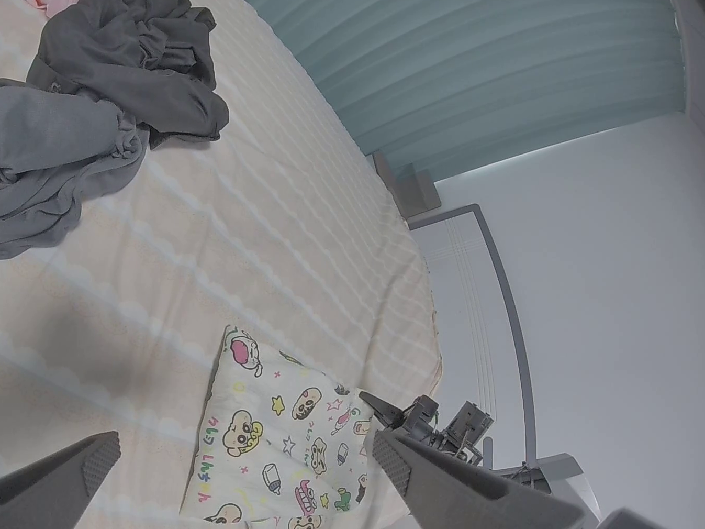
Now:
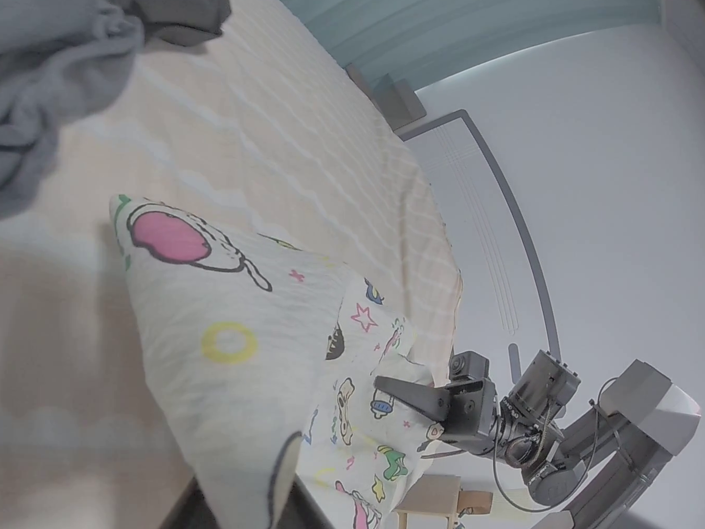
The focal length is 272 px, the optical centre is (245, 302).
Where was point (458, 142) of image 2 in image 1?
[466, 234]
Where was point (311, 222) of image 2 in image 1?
[259, 289]
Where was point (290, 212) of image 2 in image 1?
[238, 278]
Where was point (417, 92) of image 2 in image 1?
[436, 184]
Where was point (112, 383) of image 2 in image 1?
[72, 350]
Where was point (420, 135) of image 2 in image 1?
[431, 225]
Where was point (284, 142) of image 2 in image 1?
[256, 223]
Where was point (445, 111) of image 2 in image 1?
[459, 204]
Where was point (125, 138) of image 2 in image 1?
[122, 213]
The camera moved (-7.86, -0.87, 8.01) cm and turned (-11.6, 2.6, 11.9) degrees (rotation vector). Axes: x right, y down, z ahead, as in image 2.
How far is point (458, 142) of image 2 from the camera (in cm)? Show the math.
Same point in image 1: (466, 234)
Lens distortion: too large to triangulate
Depth ≈ 102.3 cm
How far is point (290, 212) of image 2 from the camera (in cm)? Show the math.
Same point in image 1: (238, 278)
Lens distortion: small
Corrected for the turn = (238, 278) rotated by (11.6, -2.6, -11.9) degrees = (214, 224)
Parallax in x = 214 - 290 = -76 px
Pixels from centre = 214 - 245 = -31 px
Depth = (focal length · move right - pixels from centre · move ahead) / parallax = (272 · (-7.86) - (-31) · 8.01) / (-76) = (-2137.92 - (-248.31)) / (-76) = -1889.61 / (-76) = 24.9 cm
